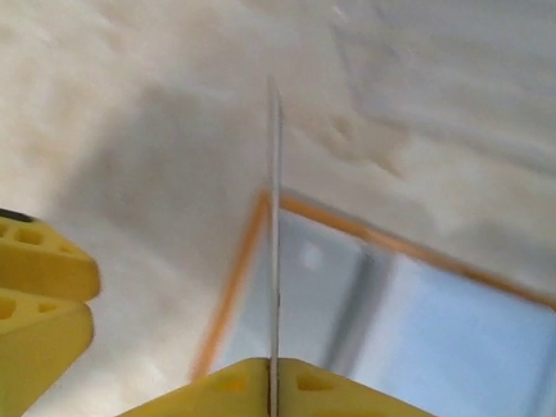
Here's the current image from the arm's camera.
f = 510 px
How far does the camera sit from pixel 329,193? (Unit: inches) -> 9.5 inches.
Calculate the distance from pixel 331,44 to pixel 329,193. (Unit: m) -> 0.077 metres.
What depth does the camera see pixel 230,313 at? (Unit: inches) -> 10.1 inches.
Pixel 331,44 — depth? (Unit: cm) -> 25.5 centimetres.
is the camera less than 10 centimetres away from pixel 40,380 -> No.
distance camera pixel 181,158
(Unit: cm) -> 29.1 centimetres.
